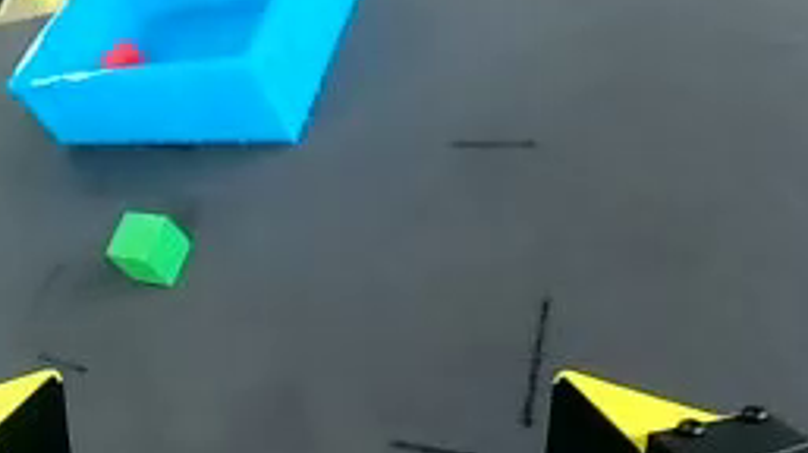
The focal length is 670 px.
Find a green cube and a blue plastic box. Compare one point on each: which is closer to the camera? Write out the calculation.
Green cube: at (152, 253), depth ≈ 35.1 cm
Blue plastic box: at (234, 4), depth ≈ 53.1 cm
Compare the depths: 35.1 < 53.1
Answer: green cube
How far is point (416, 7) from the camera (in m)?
0.448
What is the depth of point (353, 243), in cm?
33.9
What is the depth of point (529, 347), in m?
0.267
